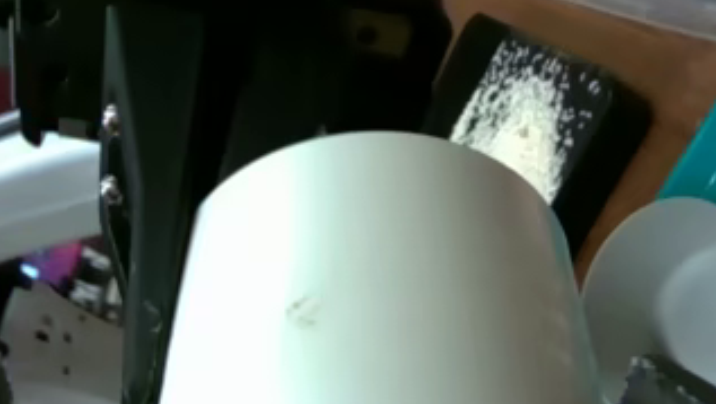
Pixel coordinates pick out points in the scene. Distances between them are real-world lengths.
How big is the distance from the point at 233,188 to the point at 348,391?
40 mm

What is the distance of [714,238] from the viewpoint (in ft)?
1.360

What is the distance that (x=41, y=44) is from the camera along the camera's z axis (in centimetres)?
15.4

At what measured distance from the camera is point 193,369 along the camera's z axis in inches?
4.00

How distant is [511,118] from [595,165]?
0.165 meters

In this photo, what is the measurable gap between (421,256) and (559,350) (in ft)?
0.071

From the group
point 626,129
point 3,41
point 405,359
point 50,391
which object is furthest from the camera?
point 626,129

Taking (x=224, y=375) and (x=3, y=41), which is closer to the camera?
(x=224, y=375)

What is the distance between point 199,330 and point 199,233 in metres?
0.018

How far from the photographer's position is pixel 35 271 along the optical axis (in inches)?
16.26

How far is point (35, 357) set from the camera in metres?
0.402

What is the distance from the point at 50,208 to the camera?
312 mm

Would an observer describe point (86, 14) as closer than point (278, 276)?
No

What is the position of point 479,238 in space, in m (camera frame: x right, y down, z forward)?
(0.017, 0.005, 0.104)

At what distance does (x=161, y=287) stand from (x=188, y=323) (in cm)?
1.7

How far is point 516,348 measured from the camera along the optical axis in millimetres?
96

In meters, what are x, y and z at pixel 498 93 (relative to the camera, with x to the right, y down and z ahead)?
(0.133, -0.105, 0.706)

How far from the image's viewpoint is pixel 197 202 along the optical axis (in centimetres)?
13.0

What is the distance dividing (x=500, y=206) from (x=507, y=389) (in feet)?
0.096

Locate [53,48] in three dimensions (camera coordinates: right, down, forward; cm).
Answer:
(-6.7, -3.4, 15.5)

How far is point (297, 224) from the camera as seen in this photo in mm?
103

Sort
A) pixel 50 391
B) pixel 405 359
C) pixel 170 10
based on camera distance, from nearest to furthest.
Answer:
pixel 405 359
pixel 170 10
pixel 50 391

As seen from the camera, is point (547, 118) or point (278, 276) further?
point (547, 118)
